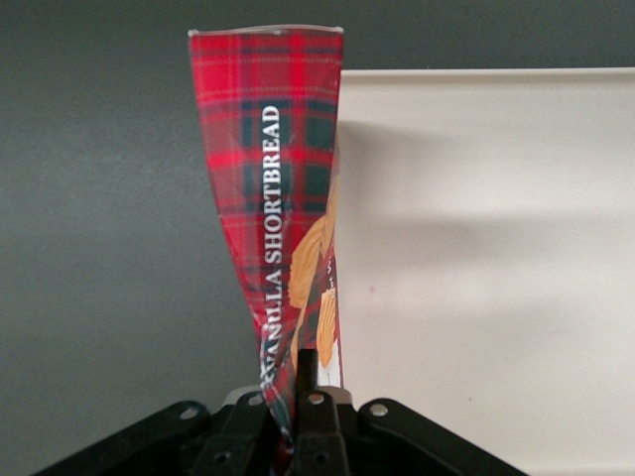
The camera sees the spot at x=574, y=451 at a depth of 0.263 m.
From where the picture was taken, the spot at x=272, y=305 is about 0.098 m away.
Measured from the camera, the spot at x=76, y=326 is 0.246 m away.
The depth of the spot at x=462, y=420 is 0.258 m.
